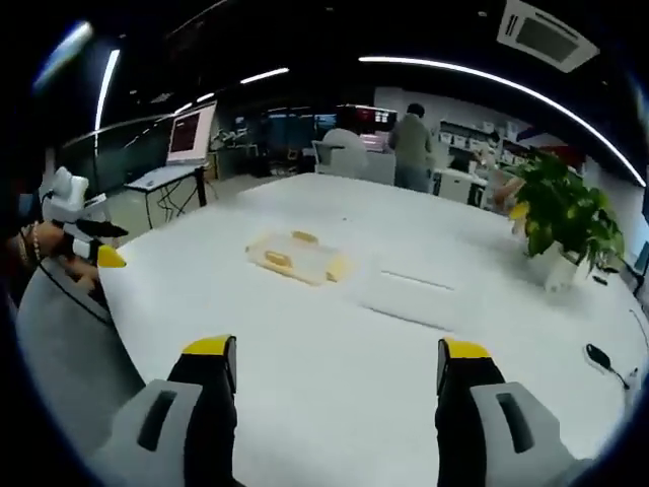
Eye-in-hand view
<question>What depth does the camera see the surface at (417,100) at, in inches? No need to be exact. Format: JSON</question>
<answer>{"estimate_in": 154}</answer>
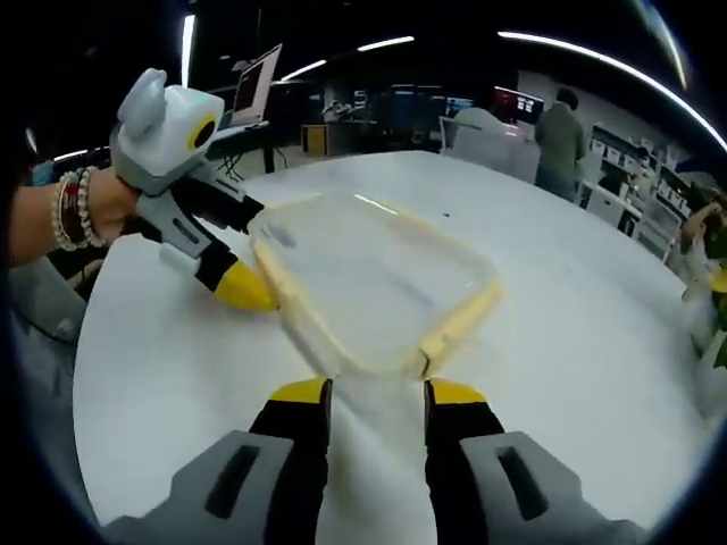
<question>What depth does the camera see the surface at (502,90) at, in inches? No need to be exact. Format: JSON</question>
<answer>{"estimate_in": 89}</answer>
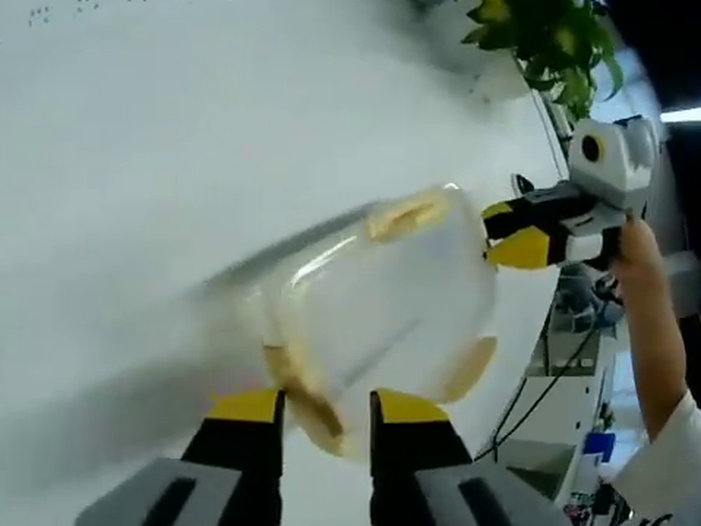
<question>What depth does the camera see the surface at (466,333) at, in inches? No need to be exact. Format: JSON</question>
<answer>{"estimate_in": 12}</answer>
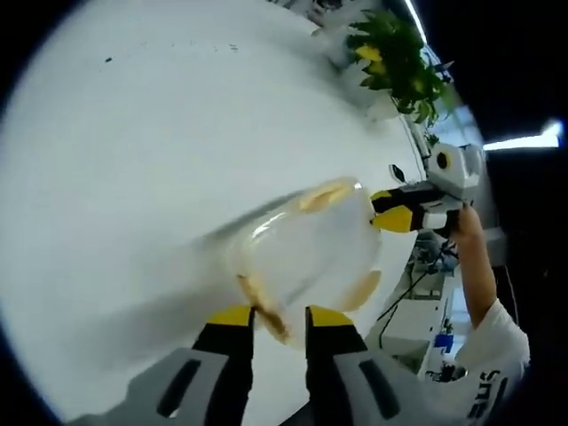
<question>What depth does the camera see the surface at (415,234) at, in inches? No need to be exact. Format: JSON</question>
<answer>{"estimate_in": 23}</answer>
